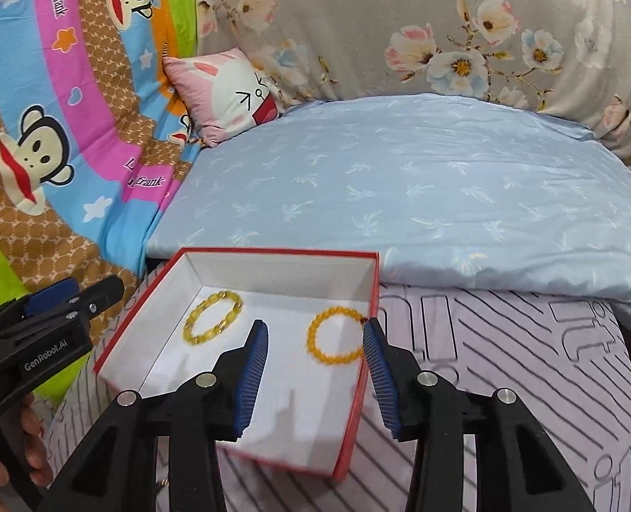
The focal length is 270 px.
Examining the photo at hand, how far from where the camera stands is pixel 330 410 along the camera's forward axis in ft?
0.650

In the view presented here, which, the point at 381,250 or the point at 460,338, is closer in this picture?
the point at 460,338

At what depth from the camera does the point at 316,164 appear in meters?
0.490

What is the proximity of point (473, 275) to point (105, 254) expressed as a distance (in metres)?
0.538

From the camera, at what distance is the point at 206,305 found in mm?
310

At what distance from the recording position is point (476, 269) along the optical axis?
245 millimetres

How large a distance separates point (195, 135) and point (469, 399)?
0.883 meters

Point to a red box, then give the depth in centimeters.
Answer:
(278, 252), 27.1 centimeters

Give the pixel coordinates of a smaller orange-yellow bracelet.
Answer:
(311,338)

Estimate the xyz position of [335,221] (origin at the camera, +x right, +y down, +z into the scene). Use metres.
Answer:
(0.025, -0.043, 0.342)

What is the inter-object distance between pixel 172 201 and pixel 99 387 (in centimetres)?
37.1

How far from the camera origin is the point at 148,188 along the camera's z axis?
466mm

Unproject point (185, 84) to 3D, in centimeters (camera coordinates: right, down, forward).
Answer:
(-39.5, -52.6, 65.4)

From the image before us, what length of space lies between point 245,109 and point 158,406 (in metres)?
0.900

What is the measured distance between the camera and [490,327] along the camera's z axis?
0.731 ft

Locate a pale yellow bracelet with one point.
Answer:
(186, 329)

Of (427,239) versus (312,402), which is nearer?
(312,402)

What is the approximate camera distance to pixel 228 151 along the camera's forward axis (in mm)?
665

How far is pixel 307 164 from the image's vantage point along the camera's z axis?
1.627 feet

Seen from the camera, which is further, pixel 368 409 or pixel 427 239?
pixel 427 239
